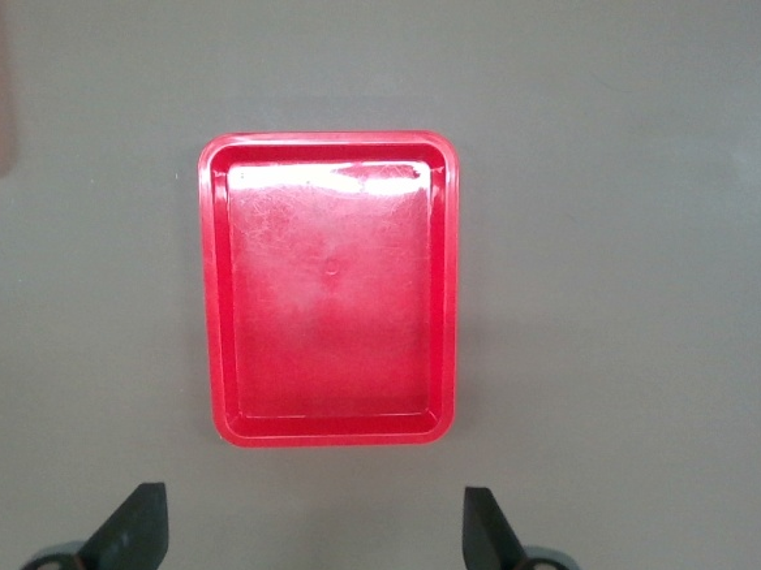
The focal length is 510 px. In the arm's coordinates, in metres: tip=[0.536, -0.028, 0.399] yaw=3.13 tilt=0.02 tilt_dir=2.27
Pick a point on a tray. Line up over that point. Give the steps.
Tray: pixel (329, 228)
Going straight down, the gripper lands at: (336, 321)
Offset right in the image ≈ -0.007 m
Offset up in the image ≈ 0.103 m
Image right, in the arm's axes = (cos(yaw), sin(yaw)) = (cos(3.13), sin(3.13)) = (-1.000, 0.012)
Image up, in the arm's axes = (-sin(yaw), cos(yaw)) = (-0.012, -1.000)
Move = offset right * image right + offset up * image up = -0.007 * (-1.000, 0.012) + 0.103 * (-0.012, -1.000) = (0.006, -0.103) m
Target = tip + move = (0.536, -0.028) + (0.006, -0.103) = (0.542, -0.131) m
Length of the move = sqrt(0.006^2 + (-0.103)^2) = 0.103 m
Lined up before the move (within 0.02 m)? 0.103 >= 0.02, so no
